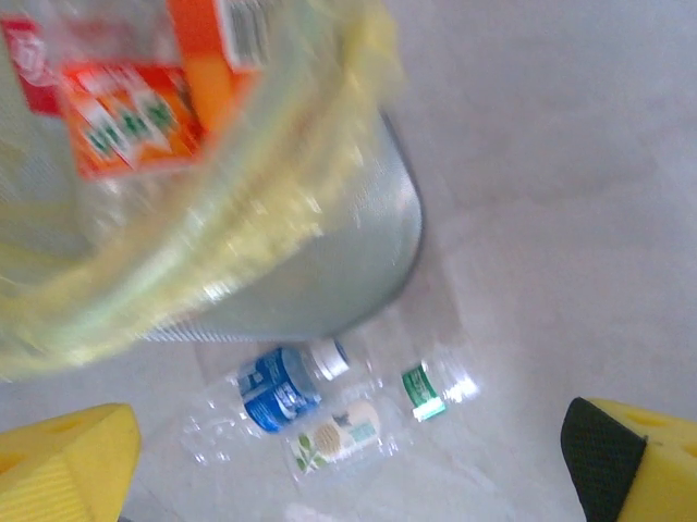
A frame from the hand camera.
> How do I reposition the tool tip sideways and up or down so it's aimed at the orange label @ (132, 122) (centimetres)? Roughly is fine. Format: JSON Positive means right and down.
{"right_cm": -9, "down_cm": -5}
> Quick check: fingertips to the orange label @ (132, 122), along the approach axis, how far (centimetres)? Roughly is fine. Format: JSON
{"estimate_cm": 11}
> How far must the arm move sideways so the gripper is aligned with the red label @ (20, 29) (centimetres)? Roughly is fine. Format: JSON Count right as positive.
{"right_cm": -16}
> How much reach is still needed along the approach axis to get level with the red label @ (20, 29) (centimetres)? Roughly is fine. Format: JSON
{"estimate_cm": 16}
